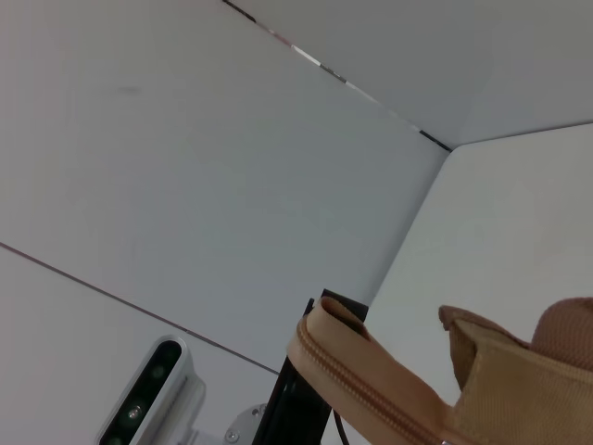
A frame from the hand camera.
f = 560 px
Checking: how far is point (447,202) from point (560,107), in mm?
206

Looking at this photo, what's the depth of point (447,202), in mm?
751

How far does the camera sit from point (579,267), in mm?
488

Which sits further from the lens, point (177,263) or point (560,107)?
point (177,263)

What's the camera's distance to point (53,99), in mm?
676

From the camera, how far is point (449,218), in mm?
723

If you measured straight from point (53,99) to point (177,263) with a ruler, what would you get, in mm?
246

